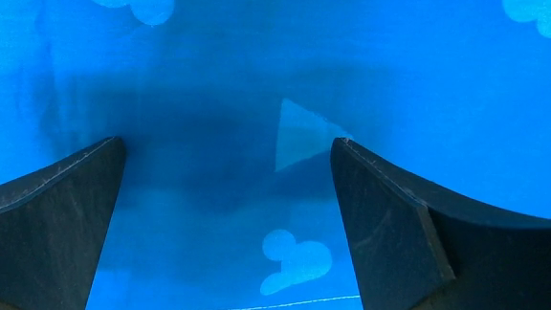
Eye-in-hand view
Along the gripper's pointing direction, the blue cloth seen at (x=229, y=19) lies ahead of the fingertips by 23 mm.
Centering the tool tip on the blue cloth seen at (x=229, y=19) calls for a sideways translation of 1 mm right.
